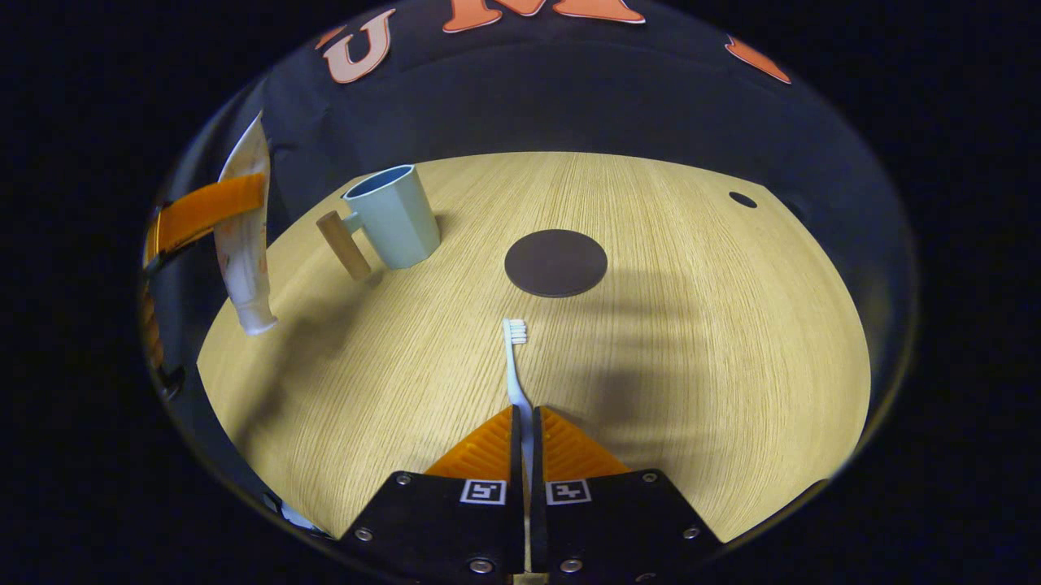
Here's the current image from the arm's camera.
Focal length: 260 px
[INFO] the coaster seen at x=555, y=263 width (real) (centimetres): 8.4
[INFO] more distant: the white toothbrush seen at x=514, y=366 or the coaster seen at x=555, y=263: coaster
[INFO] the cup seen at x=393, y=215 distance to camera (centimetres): 18.3
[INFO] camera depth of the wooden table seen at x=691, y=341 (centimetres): 14.5
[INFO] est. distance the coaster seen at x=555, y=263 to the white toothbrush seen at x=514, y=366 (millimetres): 100
